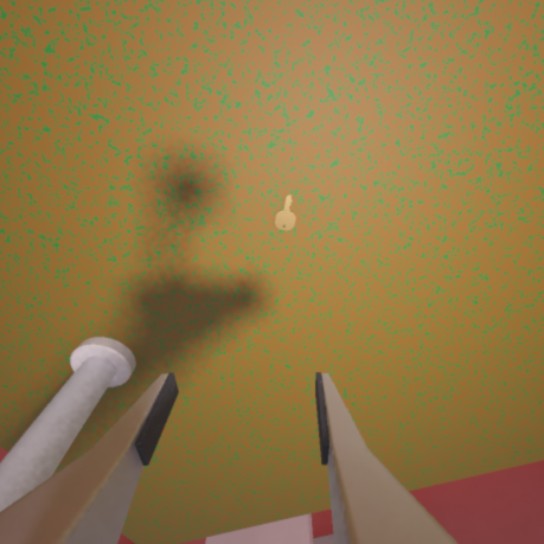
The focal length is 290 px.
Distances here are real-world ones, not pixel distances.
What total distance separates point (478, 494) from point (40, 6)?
2.72 meters

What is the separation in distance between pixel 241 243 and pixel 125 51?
229 mm

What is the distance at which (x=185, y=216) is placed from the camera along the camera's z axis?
14.71 inches

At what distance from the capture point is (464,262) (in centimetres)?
38.9

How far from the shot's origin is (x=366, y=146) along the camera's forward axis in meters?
0.33

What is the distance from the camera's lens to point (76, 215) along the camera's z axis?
1.242 ft

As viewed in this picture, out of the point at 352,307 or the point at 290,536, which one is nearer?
the point at 352,307

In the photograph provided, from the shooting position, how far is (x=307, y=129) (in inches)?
12.69

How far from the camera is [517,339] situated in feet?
1.47

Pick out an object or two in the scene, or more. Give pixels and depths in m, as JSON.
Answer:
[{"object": "key", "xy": [286, 216], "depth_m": 0.365}]

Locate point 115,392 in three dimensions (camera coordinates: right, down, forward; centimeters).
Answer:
(-27.0, 20.9, 52.4)

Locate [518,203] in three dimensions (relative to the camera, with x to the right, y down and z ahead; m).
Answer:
(0.316, -0.089, 0.349)

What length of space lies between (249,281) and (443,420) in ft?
1.55

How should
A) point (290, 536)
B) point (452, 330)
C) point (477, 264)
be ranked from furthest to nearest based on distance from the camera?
point (290, 536) > point (452, 330) > point (477, 264)

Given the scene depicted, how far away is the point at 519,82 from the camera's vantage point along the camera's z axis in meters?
0.29

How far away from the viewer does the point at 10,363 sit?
0.50 meters

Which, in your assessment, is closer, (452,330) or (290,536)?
(452,330)

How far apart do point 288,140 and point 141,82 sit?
16.3 cm
